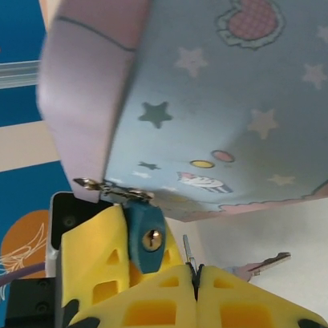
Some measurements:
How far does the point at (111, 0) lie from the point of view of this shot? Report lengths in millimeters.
62 mm from the camera.
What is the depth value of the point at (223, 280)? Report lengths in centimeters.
Roughly 8.0 cm.
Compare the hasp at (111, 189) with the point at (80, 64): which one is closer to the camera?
The point at (80, 64).
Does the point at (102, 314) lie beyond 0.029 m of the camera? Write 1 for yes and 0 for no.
1
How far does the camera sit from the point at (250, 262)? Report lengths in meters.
About 0.266 m from the camera.
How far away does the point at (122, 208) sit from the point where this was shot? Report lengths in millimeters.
133 mm.
